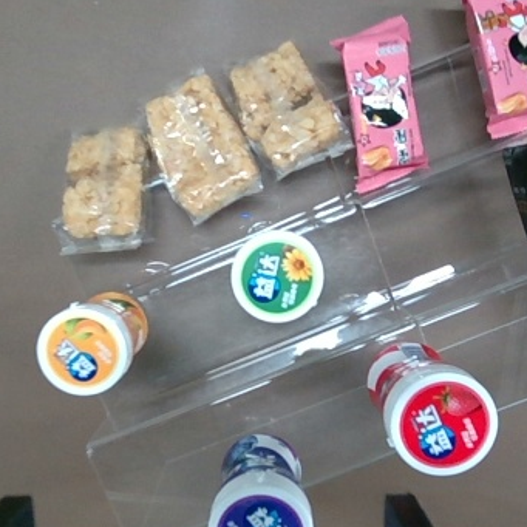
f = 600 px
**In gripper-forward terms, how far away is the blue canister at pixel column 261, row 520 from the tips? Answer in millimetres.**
Roughly 140 mm ahead of the tips.

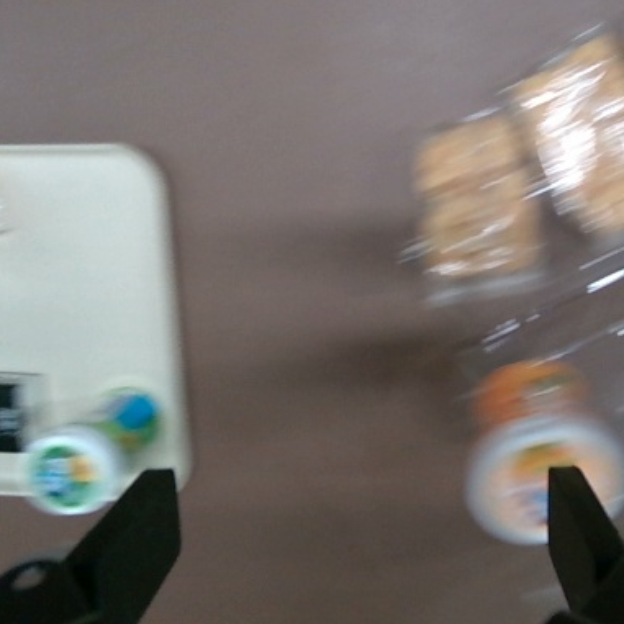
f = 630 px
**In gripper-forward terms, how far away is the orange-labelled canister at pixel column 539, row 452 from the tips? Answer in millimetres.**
Roughly 105 mm ahead of the tips.

